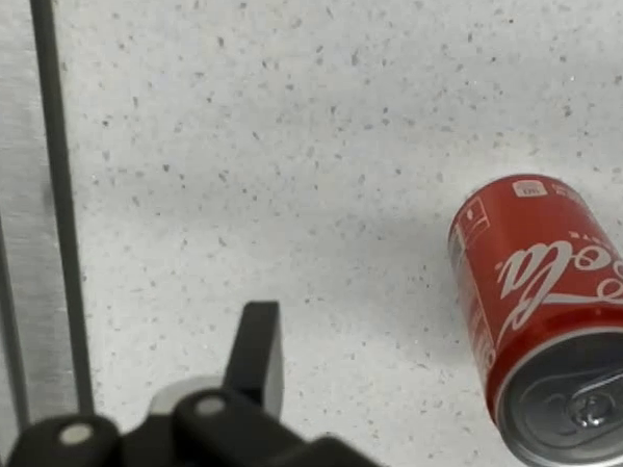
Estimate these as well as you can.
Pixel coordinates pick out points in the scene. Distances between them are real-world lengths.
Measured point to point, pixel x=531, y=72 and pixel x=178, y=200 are fourteen centimetres apart.
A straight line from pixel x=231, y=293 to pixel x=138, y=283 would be four centimetres long.
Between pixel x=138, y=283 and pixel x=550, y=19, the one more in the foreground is pixel x=550, y=19.
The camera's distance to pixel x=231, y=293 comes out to thirty-two centimetres.
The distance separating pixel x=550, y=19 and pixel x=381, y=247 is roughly eleven centimetres.
